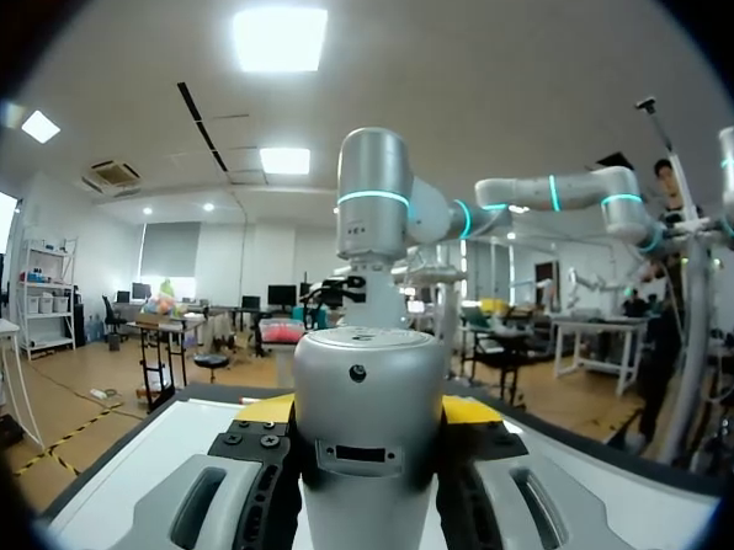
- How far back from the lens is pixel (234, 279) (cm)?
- 421.0 centimetres.
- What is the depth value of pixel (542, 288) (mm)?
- 4554 millimetres.
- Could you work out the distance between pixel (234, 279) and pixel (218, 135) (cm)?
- 267.8 centimetres.
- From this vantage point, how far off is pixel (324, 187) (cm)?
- 378.4 centimetres.
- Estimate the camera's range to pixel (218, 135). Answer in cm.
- 218.2 centimetres.
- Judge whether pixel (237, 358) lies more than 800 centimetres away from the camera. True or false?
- False.
